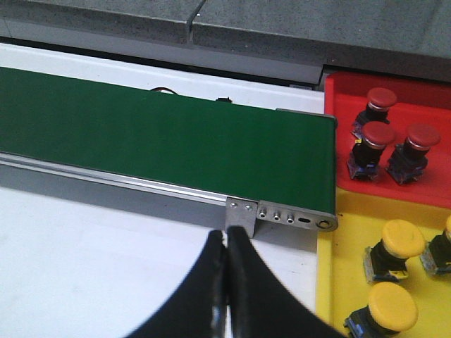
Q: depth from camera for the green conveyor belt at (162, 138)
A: approx. 41.2 cm
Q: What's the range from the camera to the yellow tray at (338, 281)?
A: approx. 36.7 cm
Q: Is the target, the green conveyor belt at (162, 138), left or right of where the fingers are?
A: left
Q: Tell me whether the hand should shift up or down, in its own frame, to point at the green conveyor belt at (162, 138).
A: down
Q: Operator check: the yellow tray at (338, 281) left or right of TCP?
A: right
